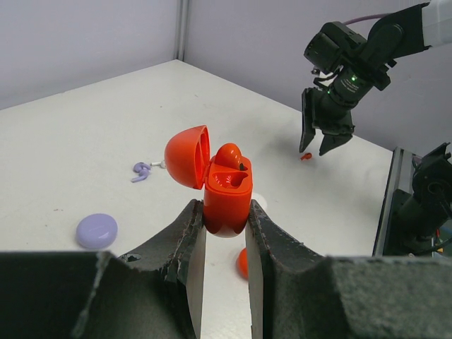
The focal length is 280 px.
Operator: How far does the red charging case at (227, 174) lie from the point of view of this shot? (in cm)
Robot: 12.6 cm.
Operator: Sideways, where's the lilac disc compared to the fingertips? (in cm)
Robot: 16.6 cm left.
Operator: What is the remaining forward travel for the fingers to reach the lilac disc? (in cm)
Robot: 8.5 cm.
